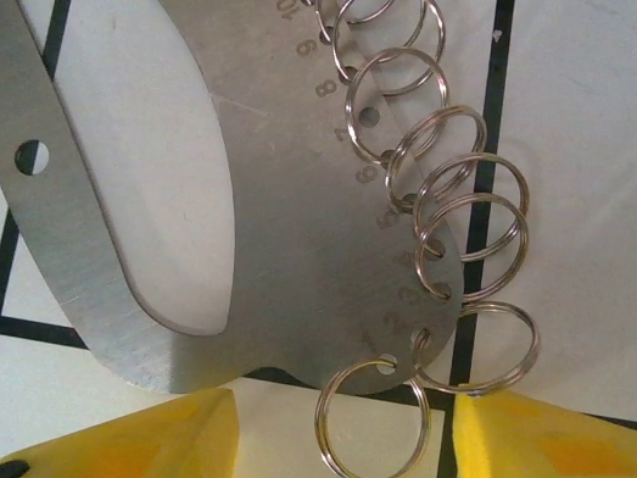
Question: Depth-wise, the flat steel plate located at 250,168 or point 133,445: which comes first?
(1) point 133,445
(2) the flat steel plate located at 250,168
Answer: 1

